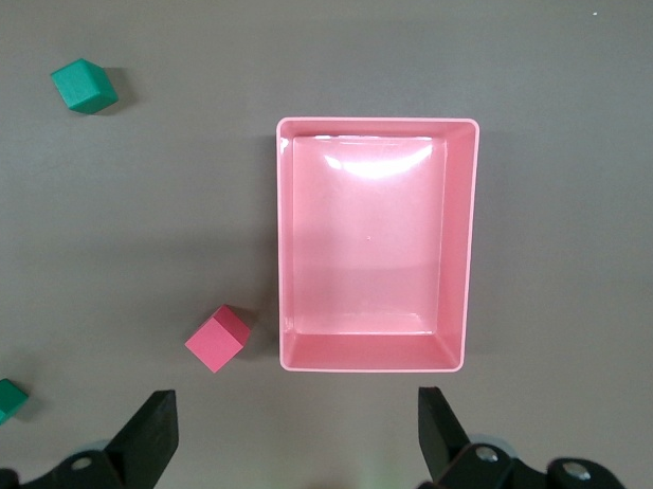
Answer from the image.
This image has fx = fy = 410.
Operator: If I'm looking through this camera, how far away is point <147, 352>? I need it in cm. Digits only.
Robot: 63.9
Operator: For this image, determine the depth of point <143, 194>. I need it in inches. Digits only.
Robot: 23.4
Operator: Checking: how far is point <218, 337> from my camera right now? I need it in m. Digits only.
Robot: 0.568
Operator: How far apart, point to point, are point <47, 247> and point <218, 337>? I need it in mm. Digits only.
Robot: 301
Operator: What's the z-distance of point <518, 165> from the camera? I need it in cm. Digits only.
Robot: 58.1
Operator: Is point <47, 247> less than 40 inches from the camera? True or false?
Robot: true
